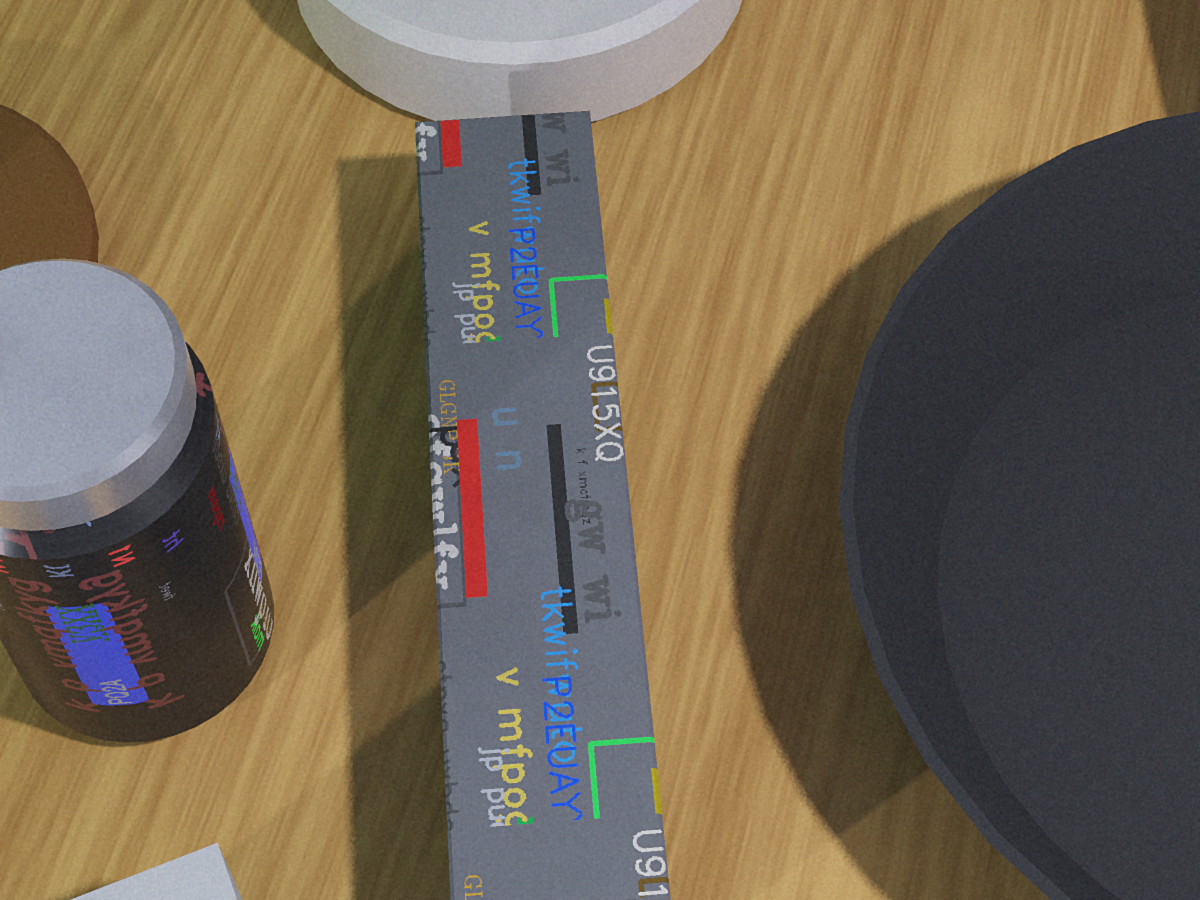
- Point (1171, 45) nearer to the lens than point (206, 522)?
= No
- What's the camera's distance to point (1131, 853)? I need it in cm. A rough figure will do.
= 47
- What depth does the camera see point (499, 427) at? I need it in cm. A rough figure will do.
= 48
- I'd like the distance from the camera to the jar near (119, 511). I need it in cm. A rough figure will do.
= 41
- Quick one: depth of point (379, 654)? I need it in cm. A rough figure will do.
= 50
